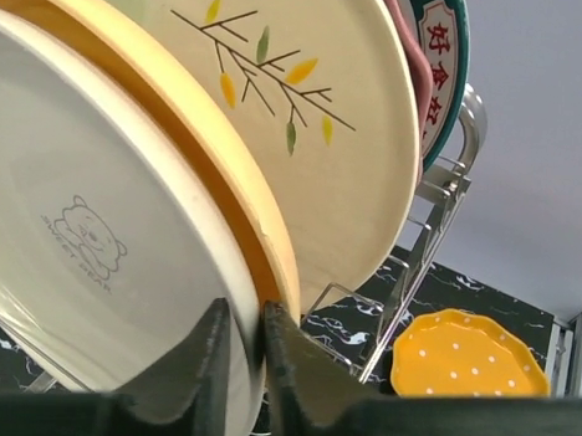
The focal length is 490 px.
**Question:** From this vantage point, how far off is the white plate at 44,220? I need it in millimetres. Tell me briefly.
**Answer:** Looks like 202mm.

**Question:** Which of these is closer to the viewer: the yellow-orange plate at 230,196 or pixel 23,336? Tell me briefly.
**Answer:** The yellow-orange plate at 230,196 is nearer the lens.

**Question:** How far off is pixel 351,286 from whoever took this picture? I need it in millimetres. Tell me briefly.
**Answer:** Roughly 227mm from the viewpoint.

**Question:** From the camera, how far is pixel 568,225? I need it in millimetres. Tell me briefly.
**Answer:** The depth is 632mm.

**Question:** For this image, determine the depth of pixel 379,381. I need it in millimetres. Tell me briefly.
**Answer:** It's 600mm away.

